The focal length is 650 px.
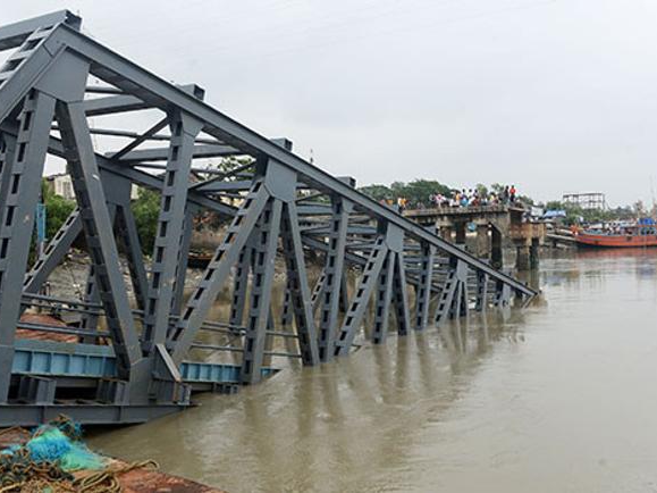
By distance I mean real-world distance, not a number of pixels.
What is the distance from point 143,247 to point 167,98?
29.8 m

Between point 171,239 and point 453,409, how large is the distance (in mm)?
5261

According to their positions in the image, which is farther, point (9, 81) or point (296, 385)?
point (296, 385)

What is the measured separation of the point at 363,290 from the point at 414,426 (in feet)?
19.5

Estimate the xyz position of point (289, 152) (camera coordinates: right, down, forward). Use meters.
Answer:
(-0.73, -1.75, 12.10)

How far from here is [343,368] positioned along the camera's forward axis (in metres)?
13.8

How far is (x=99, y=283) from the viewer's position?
8282mm

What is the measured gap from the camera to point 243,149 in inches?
452

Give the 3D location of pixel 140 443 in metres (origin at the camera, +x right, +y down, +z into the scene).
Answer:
(-2.45, 2.56, 8.32)

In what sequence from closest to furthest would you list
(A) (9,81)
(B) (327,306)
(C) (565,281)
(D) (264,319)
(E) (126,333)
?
1. (A) (9,81)
2. (E) (126,333)
3. (D) (264,319)
4. (B) (327,306)
5. (C) (565,281)

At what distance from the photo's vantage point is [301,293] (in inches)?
509

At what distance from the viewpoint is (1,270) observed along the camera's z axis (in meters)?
6.79

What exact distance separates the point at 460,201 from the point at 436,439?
4019 cm

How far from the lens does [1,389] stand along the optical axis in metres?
6.82

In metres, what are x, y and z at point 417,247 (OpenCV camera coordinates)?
(2.93, 0.02, 21.69)

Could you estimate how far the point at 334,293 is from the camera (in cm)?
1377

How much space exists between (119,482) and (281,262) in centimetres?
4128

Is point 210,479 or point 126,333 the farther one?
point 126,333

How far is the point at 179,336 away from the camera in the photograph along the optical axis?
964 cm

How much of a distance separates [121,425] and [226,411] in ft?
5.98

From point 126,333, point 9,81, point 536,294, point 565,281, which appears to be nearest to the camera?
point 9,81

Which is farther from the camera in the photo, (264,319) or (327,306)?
(327,306)

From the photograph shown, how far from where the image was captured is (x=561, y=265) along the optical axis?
2340 inches
